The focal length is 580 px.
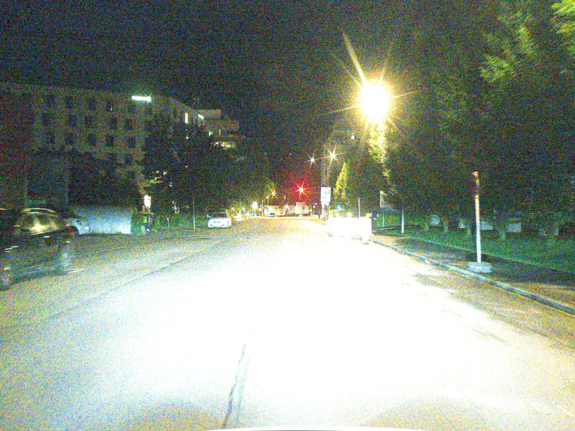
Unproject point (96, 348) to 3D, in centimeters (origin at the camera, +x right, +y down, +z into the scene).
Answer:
(-207, 138, 633)

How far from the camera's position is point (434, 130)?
23.5m

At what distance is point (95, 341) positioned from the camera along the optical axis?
6.69 m

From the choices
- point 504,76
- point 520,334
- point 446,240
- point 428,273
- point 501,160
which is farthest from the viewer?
point 446,240

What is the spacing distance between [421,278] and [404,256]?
6.72 m

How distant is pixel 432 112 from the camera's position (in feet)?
76.1

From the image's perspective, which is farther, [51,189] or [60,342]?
[51,189]

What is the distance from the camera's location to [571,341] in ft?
23.3

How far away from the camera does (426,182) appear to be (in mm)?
28777

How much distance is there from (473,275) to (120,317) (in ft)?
31.4

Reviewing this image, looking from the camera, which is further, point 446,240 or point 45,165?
point 45,165

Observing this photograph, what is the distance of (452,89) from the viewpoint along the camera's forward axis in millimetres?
20322

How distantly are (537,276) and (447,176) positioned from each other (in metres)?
11.0

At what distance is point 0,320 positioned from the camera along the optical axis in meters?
7.87

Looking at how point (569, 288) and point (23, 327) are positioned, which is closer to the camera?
point (23, 327)

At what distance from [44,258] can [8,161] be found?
20490 millimetres

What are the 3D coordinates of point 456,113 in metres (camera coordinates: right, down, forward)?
(5.84, -3.37, 19.95)

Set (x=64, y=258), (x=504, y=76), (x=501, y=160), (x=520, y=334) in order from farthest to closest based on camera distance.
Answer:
(x=501, y=160) → (x=504, y=76) → (x=64, y=258) → (x=520, y=334)

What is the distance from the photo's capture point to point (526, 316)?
8.82 meters

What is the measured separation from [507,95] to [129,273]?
11.0 meters

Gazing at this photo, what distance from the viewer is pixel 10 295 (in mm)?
10205

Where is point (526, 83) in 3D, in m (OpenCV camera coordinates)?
(6.33, -3.33, 15.28)

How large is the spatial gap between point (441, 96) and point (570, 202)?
6.95 metres
